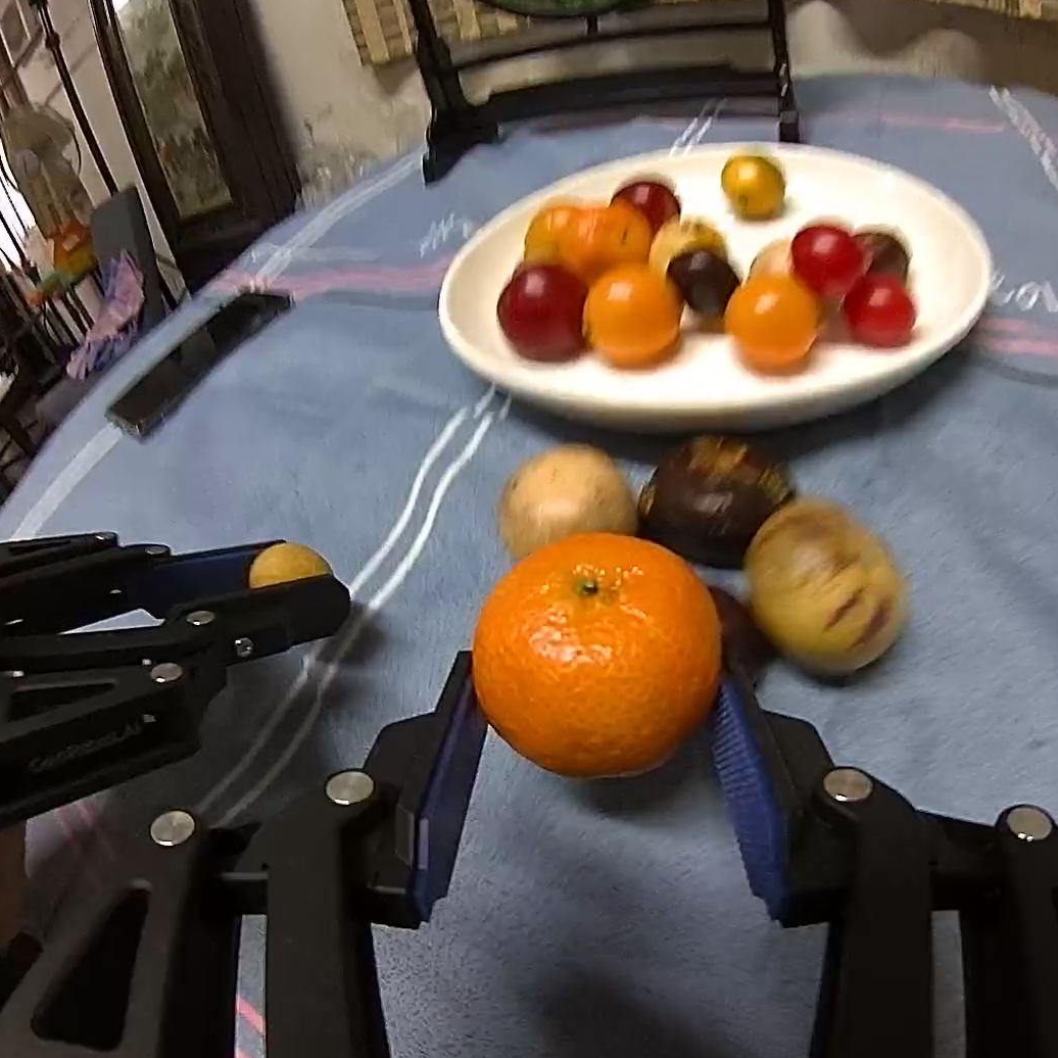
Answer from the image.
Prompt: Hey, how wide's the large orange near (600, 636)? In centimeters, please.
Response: 4.3 cm

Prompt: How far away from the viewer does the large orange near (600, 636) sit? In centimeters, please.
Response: 9.8 cm

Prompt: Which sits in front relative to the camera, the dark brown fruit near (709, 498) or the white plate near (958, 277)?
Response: The dark brown fruit

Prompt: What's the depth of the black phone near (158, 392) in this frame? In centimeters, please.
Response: 35.4 cm

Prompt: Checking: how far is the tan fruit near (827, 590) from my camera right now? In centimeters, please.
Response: 13.6 cm

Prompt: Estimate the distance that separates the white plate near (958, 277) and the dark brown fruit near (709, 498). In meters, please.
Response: 0.167 m

